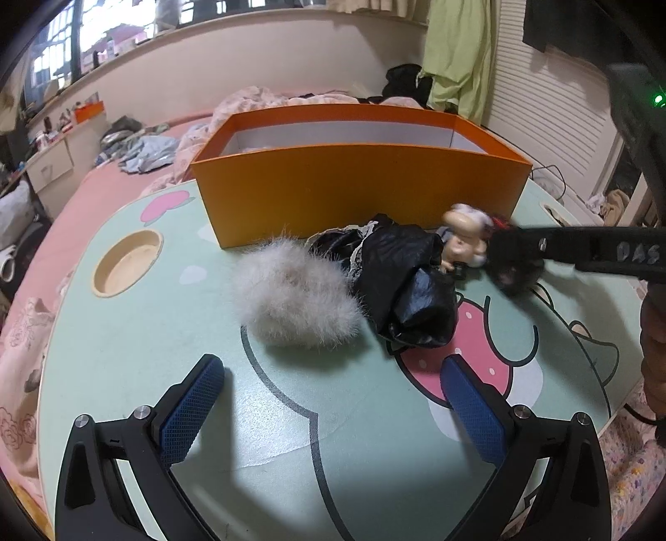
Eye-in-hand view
sensor-to-small cream figurine at [461, 236] distance:
0.137 m
shallower of the orange box at [358, 191] and the crumpled black bag at [408, 282]:
the crumpled black bag
viewer distance to the point at [358, 75]:
1.023 m
estimated depth of the green cartoon table at [167, 332]:
0.118 m
the white fluffy ball at [295, 295] range from camera:
0.090 m
